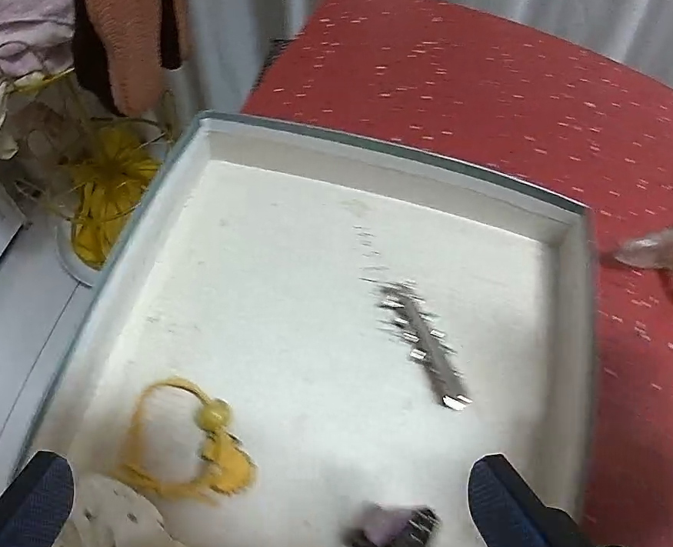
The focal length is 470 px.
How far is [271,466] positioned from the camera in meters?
0.177

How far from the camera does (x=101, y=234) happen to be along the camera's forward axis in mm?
850

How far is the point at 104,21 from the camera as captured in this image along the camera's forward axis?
42.5 centimetres

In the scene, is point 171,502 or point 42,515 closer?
point 42,515

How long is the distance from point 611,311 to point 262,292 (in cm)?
18.6

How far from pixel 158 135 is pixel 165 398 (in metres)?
0.872

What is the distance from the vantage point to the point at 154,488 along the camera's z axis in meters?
0.166

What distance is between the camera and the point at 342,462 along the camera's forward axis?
0.180m

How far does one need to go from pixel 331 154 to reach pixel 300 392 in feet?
0.396

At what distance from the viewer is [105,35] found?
0.438m

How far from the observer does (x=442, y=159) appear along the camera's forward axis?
0.745ft

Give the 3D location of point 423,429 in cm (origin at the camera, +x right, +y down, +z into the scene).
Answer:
(3.8, 6.4, 18.9)

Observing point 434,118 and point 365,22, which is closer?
point 434,118

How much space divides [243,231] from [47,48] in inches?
18.99

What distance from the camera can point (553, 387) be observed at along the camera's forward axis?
0.199 m

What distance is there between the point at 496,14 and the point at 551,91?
1.098ft

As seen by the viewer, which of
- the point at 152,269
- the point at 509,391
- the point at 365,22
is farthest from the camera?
the point at 365,22

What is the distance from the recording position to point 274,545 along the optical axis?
161 millimetres

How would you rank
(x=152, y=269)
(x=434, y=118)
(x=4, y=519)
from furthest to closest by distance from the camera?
(x=434, y=118) → (x=152, y=269) → (x=4, y=519)

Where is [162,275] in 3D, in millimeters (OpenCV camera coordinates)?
(-84, 0, 221)

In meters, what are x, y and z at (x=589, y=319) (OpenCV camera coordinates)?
(0.113, 0.017, 0.189)

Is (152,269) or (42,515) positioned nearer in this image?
(42,515)

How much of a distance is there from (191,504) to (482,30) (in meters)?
0.419
